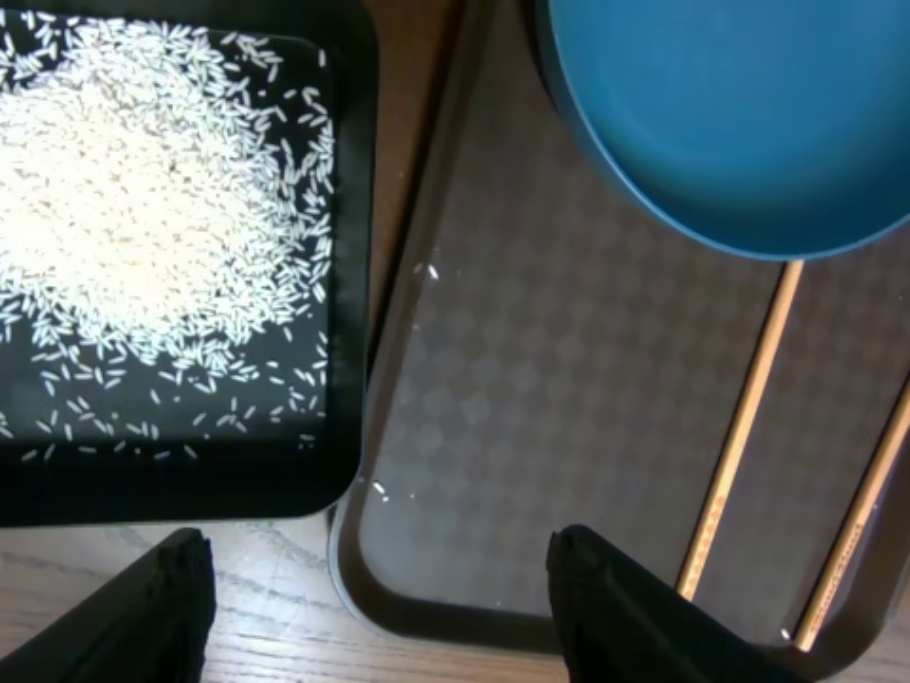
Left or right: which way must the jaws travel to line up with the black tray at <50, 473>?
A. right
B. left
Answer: B.
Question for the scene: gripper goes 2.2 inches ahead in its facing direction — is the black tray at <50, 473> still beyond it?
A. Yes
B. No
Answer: A.
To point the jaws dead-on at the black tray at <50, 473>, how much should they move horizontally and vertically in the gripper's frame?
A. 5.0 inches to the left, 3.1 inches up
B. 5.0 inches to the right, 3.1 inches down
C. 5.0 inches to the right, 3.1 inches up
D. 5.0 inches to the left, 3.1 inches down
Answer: D.
